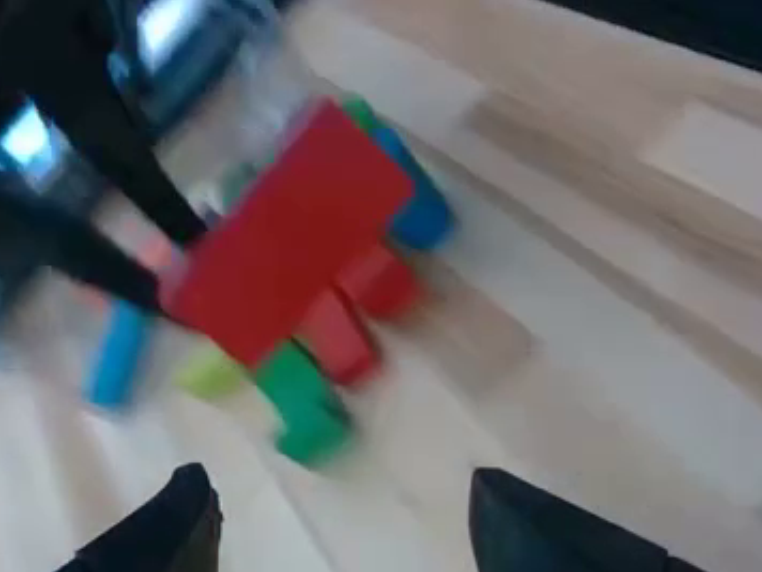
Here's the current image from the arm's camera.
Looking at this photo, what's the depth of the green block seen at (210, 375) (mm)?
roughly 383 mm
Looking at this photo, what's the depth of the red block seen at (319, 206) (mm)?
roughly 166 mm
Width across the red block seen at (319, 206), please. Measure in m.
roughly 0.030 m
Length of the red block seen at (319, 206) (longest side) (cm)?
roughly 6.1 cm
